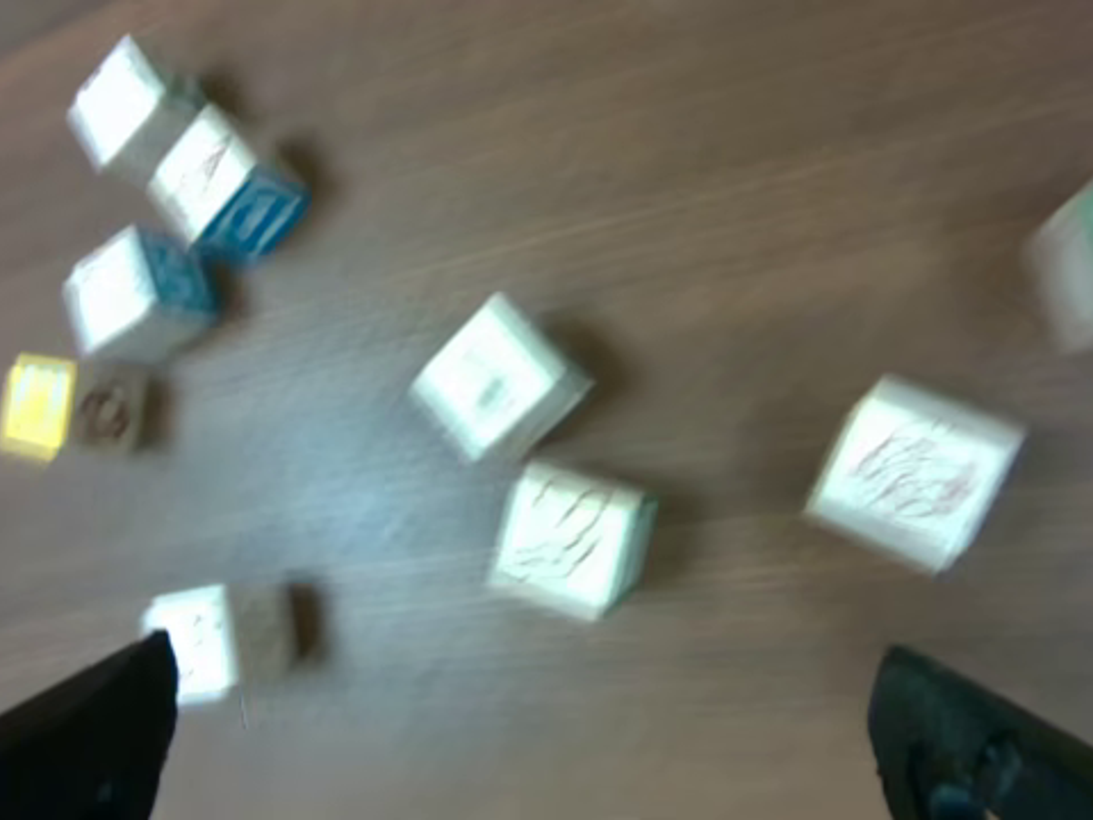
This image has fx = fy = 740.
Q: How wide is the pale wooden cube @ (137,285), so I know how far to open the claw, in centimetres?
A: 4.6
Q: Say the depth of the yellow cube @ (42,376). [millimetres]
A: 249
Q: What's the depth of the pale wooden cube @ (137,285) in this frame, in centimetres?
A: 23.9
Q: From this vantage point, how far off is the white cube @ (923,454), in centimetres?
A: 15.9
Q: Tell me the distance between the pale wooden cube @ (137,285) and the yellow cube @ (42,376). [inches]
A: 1.9
